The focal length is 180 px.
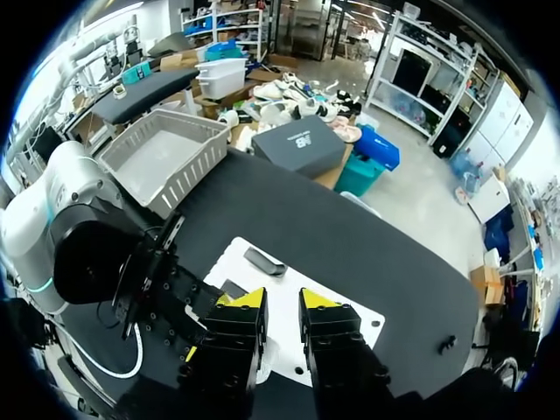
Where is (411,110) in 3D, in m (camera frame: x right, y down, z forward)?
(1.920, -1.641, 1.916)

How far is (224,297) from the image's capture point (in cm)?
12.0

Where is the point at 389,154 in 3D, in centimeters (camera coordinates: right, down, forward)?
(70.0, -43.3, 102.4)

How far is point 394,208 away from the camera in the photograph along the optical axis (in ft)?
4.52

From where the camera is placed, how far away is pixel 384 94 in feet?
6.73

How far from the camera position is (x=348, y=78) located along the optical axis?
2.92 meters

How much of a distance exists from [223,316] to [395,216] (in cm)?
158.4

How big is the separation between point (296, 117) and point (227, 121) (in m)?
0.32

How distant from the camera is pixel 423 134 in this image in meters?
2.19

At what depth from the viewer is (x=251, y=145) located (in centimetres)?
63.5

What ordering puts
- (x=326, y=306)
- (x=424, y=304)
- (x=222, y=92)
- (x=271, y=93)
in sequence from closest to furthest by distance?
1. (x=326, y=306)
2. (x=424, y=304)
3. (x=271, y=93)
4. (x=222, y=92)

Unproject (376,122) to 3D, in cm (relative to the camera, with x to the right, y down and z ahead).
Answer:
(82.6, -87.1, 132.9)

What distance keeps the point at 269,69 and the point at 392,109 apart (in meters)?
1.93

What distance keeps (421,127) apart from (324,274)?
3046 millimetres

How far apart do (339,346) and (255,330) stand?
0.121 ft

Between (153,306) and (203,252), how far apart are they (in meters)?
0.19

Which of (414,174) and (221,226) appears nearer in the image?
(221,226)

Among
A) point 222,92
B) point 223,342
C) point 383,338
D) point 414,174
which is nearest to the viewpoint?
point 223,342

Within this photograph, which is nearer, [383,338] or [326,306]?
[326,306]

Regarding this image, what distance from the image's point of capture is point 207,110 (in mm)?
1362

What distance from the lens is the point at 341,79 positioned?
2.81 meters

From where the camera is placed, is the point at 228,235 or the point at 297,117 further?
the point at 297,117

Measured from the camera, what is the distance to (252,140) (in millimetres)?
609
